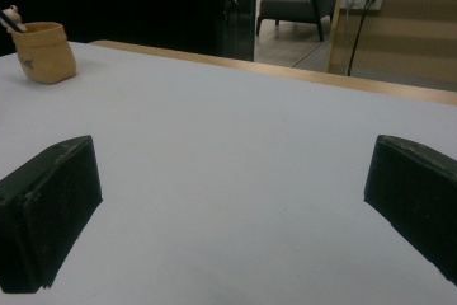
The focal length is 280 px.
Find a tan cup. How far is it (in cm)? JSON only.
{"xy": [42, 46], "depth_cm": 39.9}
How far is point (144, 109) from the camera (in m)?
0.345
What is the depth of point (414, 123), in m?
0.286
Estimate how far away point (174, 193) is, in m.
0.222
